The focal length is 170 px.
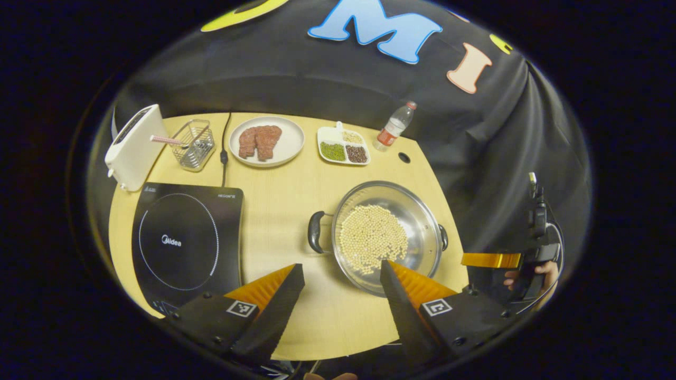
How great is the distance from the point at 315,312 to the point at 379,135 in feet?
1.946

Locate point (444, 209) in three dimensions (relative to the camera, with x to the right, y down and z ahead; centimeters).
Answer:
(36.9, 7.2, 49.7)

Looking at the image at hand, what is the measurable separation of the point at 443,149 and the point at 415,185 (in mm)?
370

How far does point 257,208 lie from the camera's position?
0.313 m

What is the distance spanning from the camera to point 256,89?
398 millimetres

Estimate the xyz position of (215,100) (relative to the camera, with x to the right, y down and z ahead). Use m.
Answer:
(-0.424, -0.356, 0.382)

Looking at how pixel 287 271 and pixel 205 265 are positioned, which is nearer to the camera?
pixel 287 271

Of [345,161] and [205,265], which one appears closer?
[205,265]

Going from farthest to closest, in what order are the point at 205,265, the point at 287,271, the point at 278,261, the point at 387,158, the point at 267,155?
the point at 387,158
the point at 267,155
the point at 278,261
the point at 205,265
the point at 287,271

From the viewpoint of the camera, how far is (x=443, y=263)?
34.2 cm

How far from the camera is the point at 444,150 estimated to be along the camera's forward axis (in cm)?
68.1

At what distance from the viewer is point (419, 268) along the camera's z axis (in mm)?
310

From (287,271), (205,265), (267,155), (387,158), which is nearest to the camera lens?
(287,271)

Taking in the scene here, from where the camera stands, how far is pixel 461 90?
0.404 meters

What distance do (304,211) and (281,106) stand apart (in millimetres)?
421

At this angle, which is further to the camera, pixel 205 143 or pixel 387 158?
pixel 387 158

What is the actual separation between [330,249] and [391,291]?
222mm

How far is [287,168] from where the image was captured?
395 millimetres

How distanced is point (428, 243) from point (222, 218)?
0.439 metres

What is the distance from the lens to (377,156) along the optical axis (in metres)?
0.544

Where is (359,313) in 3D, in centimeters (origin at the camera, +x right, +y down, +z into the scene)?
(4.1, 27.1, 24.5)

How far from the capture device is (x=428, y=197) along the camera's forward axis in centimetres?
50.8

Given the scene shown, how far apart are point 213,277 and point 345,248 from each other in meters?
0.251
